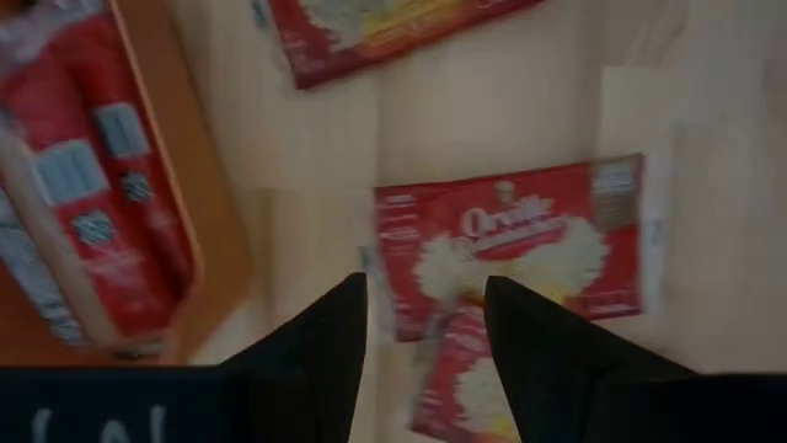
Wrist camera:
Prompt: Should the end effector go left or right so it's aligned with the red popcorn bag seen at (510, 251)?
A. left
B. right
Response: B

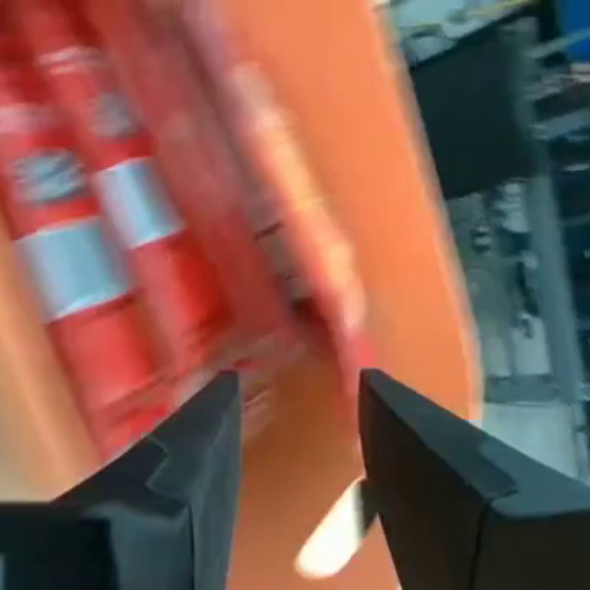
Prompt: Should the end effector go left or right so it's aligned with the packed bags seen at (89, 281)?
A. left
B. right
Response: A

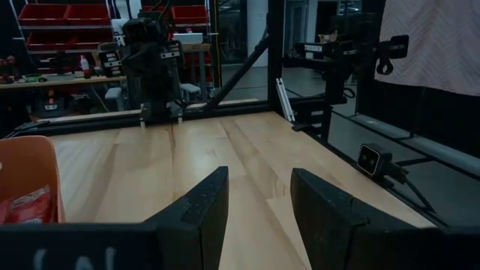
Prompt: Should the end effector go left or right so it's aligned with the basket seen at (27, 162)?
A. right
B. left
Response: B

